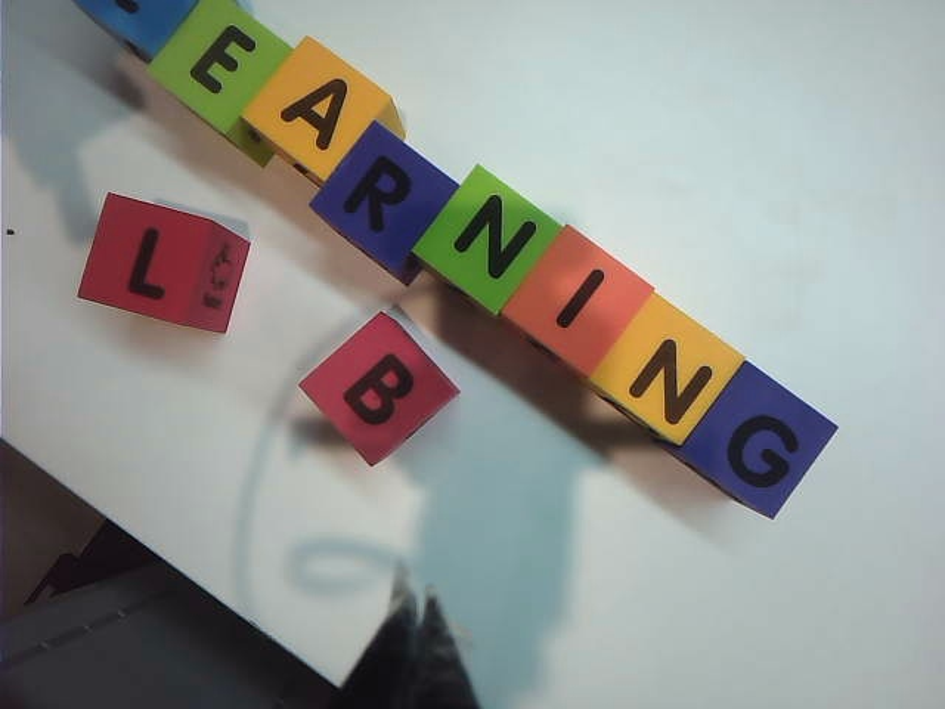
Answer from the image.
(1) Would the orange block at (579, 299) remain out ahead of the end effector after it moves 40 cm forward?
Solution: nope
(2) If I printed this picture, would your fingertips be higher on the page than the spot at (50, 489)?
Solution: Nope.
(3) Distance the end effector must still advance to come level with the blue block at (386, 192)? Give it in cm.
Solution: 24 cm in the pointing direction.
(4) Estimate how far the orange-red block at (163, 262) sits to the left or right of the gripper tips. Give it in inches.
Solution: 6 in left, approximately.
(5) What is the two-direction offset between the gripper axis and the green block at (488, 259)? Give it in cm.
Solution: The alignment correction needed for the green block at (488, 259) in gripper coordinates is 1 cm right and 4 cm down.
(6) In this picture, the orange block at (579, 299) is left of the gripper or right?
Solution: The answer is right.
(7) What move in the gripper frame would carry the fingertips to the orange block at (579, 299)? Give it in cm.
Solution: It's 5 cm right, 6 cm down and 21 cm forward in the gripper's frame.
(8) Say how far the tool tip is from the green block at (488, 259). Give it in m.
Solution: Roughly 0.22 m.
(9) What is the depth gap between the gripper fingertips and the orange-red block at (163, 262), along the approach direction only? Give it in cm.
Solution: Roughly 22 cm.
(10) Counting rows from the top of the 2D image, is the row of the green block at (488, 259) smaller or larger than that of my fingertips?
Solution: The row number is smaller for the green block at (488, 259).
